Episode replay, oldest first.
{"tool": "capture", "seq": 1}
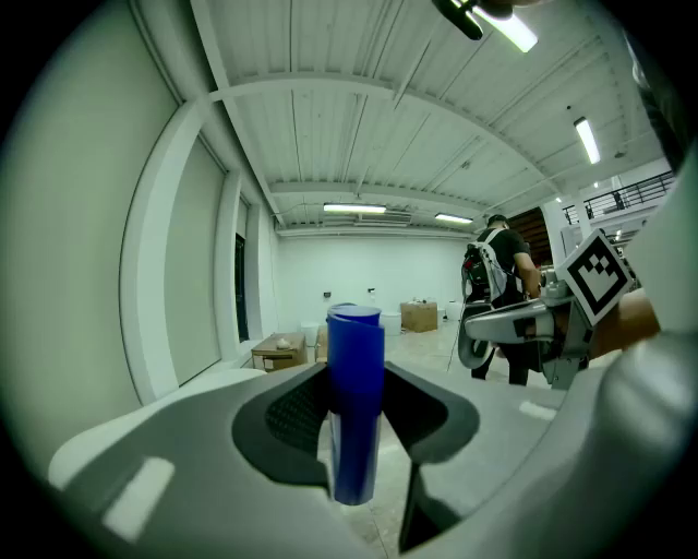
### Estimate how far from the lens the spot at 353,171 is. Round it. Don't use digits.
Two hundred twenty-four centimetres

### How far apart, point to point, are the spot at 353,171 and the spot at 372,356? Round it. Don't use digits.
Two hundred seventy-five centimetres

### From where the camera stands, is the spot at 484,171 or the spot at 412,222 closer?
The spot at 484,171

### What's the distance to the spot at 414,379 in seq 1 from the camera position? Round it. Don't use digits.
Eight centimetres

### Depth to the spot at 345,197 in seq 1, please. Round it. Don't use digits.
Two hundred eighty-five centimetres

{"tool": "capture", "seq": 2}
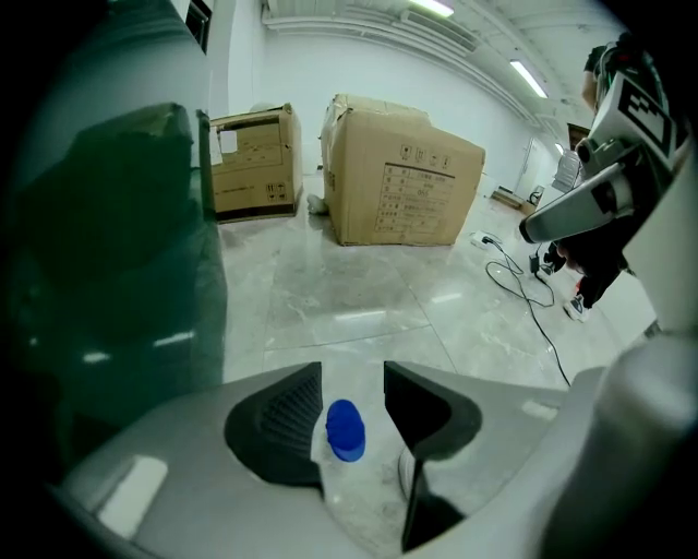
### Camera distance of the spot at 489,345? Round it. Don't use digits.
Thirty-four centimetres

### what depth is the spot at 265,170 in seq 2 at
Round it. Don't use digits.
Sixty-three centimetres

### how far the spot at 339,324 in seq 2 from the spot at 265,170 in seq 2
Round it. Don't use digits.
Seventy-six centimetres

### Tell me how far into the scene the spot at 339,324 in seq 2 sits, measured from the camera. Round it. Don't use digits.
Thirty-seven centimetres

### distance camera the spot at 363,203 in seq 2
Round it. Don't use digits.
Fifty-one centimetres

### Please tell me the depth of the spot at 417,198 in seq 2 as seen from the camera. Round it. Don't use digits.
Fifty-two centimetres

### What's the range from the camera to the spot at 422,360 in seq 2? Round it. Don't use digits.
Thirty-one centimetres

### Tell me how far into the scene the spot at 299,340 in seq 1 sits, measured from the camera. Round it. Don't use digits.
One hundred seventy-four centimetres

